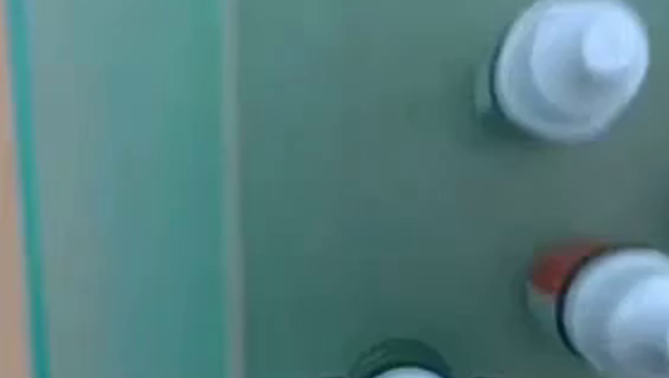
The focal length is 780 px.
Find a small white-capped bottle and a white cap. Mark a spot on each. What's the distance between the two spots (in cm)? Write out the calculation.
Small white-capped bottle: pixel (567, 68), depth: about 9.3 cm
White cap: pixel (641, 314), depth: about 9.6 cm
Offset in the image plane: about 3.1 cm
Depth offset = 9.6 - 9.3 = 0.3 cm
Distance = sqrt(offset in the image plane^2 + depth offset^2) = sqrt(3.1^2 + 0.3^2) = 3.1 cm
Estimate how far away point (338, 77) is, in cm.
13.5
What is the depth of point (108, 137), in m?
0.139
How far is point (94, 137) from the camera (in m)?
0.139
